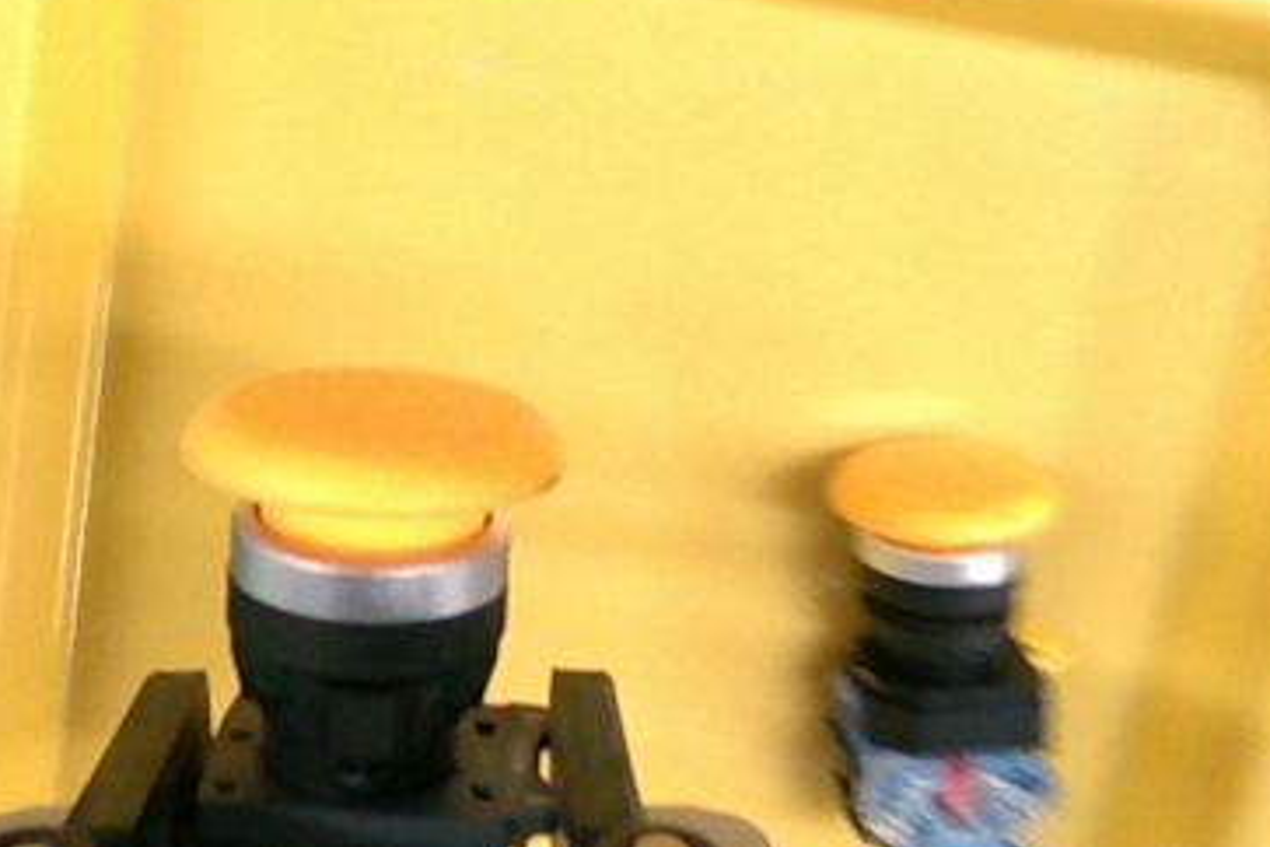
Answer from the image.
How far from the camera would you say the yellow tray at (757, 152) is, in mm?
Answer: 258 mm
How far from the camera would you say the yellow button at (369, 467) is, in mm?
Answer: 131 mm
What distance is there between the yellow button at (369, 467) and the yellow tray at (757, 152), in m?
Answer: 0.150 m
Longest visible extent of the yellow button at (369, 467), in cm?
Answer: 3.7 cm
